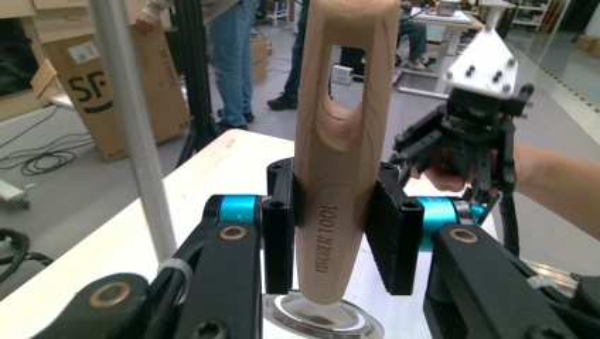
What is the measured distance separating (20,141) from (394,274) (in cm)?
243.0

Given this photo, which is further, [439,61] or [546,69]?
[546,69]

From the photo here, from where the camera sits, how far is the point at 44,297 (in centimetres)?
36.2

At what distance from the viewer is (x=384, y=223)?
8.7 cm

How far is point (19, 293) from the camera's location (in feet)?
1.214

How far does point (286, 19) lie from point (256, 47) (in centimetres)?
231.9

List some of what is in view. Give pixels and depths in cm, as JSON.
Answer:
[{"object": "metal-bowled spoon", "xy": [340, 157], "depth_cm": 8.3}]

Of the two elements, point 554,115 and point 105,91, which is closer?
point 105,91

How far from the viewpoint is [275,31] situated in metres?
4.992

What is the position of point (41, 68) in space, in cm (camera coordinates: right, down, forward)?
(-177.1, -69.4, 208.6)

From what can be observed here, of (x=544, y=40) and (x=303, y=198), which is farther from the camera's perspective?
(x=544, y=40)

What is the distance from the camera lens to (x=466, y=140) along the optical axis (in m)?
0.296

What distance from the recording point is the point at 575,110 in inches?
110.39

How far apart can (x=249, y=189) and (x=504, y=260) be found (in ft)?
1.654

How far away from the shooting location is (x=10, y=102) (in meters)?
2.082

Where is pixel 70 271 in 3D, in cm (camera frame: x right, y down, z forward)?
(-29.8, 13.3, 39.4)

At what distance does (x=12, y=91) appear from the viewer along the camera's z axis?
2.113 metres

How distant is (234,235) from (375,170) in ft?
0.142
